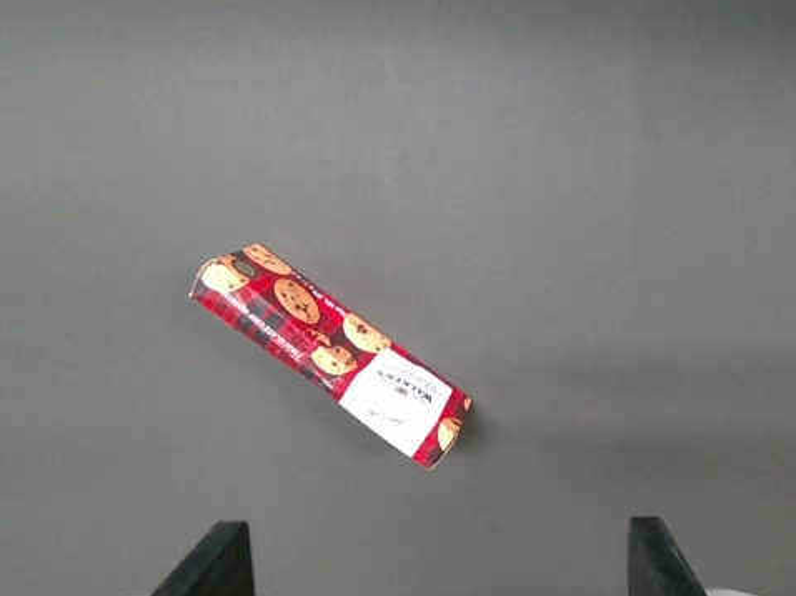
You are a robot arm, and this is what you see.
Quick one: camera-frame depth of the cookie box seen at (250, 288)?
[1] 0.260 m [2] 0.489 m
[2]
